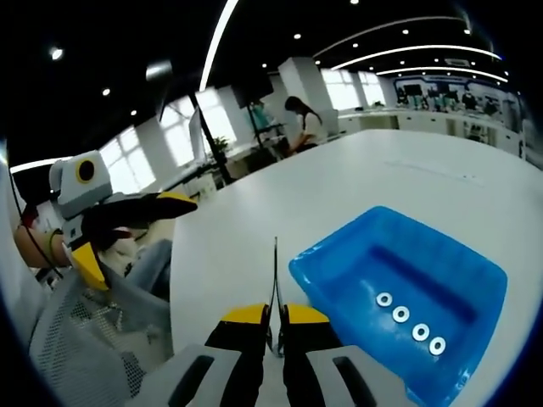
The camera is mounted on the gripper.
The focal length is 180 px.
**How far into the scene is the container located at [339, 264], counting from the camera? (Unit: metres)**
0.170 metres.

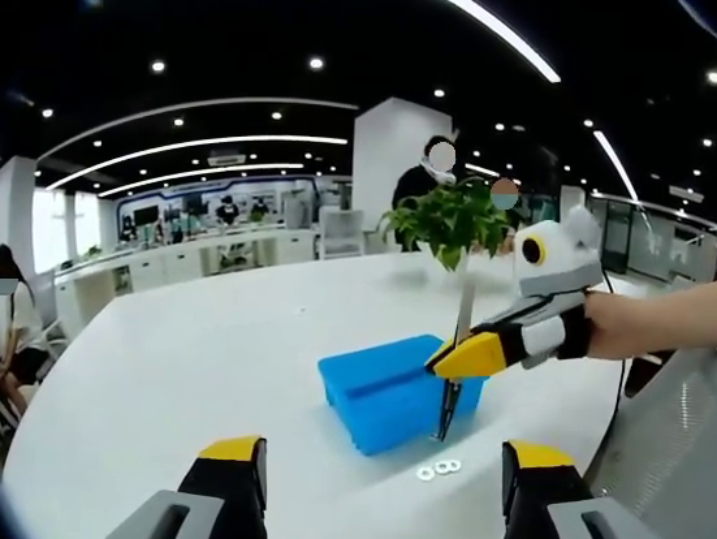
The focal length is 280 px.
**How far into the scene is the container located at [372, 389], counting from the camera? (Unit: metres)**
0.318 metres.

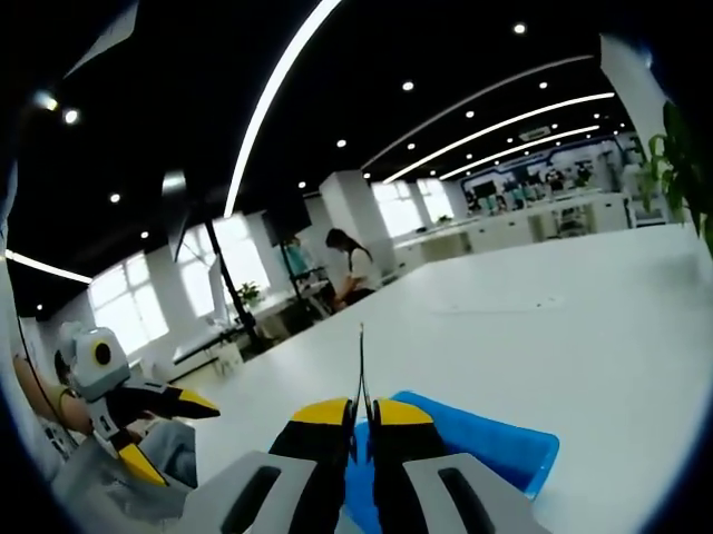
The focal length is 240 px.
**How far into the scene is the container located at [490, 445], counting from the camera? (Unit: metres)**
0.132 metres.

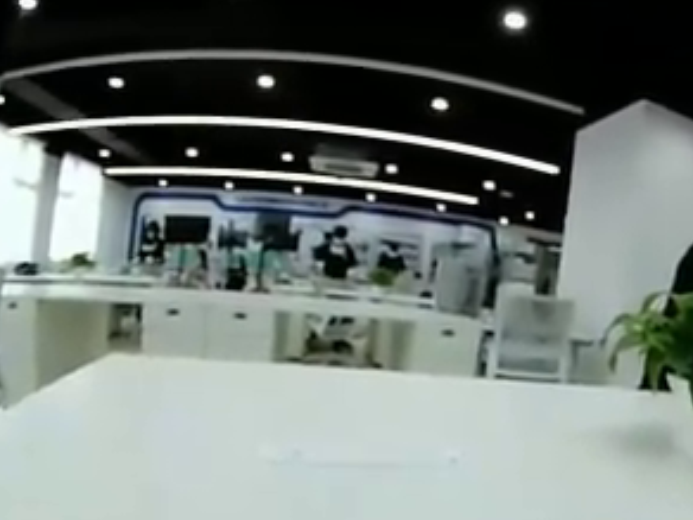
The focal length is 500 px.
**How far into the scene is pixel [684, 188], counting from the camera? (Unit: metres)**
2.873 metres.

